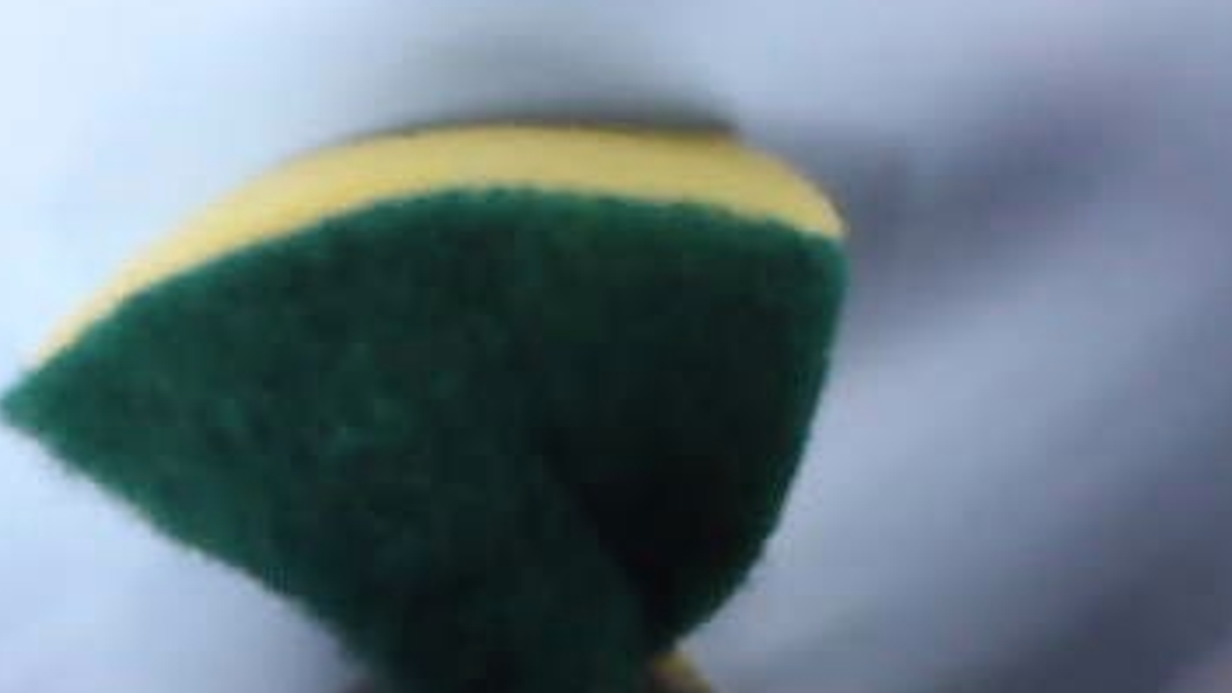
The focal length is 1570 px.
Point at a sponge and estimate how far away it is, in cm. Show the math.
Location: (477, 386)
Endpoints: (249, 187), (759, 551)
Apparent size = √((759 - 249)² + (551 - 187)²) = 627 px
Actual size ≈ 5.1 cm
Depth = focal length · actual size / apparent size = 1570 · 5.1 / 627 = 12.8 cm
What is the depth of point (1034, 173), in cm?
15.3
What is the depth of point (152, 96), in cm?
13.7
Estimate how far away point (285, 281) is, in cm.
12.2
